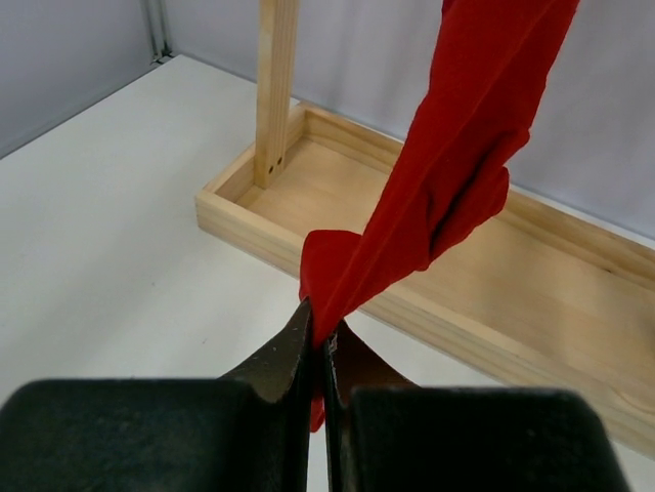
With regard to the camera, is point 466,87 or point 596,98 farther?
point 596,98

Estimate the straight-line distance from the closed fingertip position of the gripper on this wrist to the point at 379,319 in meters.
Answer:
0.282

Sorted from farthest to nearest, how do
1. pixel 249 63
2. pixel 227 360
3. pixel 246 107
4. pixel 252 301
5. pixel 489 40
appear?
pixel 249 63
pixel 246 107
pixel 252 301
pixel 227 360
pixel 489 40

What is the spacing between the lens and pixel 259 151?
473 mm

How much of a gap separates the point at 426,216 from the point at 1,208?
51.1 centimetres

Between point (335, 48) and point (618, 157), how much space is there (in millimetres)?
436

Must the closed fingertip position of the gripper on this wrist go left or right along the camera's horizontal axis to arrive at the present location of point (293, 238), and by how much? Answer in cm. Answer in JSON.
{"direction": "left", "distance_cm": 3.1}

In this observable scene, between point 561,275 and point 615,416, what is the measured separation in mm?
186

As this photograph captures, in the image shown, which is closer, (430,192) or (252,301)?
(430,192)

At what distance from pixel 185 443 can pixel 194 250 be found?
0.434m

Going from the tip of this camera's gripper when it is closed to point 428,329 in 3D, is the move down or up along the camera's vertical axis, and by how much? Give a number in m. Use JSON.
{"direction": "down", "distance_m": 0.059}

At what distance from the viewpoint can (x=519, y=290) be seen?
470mm

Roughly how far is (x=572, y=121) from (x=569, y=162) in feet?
0.212

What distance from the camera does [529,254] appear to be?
50.9 centimetres

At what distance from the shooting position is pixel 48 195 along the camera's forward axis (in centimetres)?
46.3

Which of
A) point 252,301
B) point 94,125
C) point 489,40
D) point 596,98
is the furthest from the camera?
point 94,125

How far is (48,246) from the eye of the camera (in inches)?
16.52

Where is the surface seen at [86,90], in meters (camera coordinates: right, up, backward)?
(-0.385, 0.253, -0.633)

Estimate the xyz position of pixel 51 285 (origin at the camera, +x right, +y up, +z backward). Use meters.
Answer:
(-0.273, -0.036, -0.393)

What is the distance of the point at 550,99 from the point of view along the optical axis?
53.6 centimetres

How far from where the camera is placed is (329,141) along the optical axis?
1.889 ft

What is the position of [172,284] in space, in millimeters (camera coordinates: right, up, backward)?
(-160, -36, -413)

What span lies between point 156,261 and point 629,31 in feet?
1.937

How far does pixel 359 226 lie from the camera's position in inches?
19.57

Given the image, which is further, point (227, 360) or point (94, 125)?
point (94, 125)

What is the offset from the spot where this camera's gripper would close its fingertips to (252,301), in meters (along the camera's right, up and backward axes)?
(-0.074, -0.034, -0.265)

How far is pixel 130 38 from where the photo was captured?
66.9 cm
